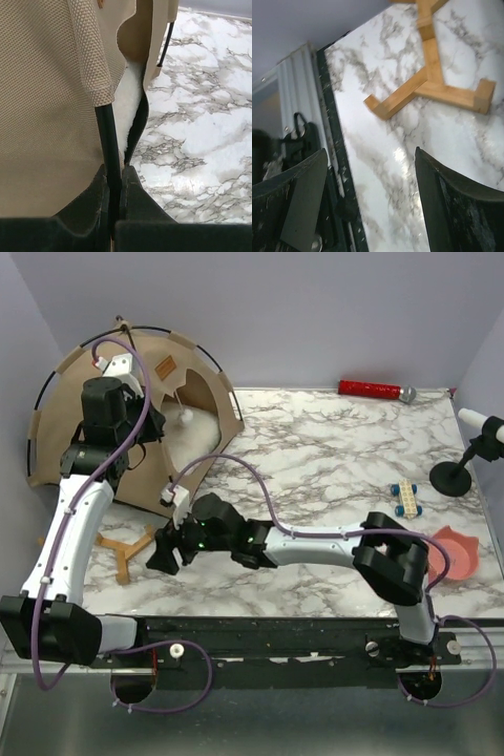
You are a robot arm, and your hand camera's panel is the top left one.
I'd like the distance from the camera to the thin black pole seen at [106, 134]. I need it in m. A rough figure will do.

0.10

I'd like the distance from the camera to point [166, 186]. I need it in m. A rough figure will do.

0.46

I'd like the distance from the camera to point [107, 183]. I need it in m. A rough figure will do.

0.12

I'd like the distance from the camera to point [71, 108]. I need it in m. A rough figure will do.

0.13

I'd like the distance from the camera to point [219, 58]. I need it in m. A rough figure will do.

0.58

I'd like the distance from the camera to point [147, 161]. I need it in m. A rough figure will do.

0.47

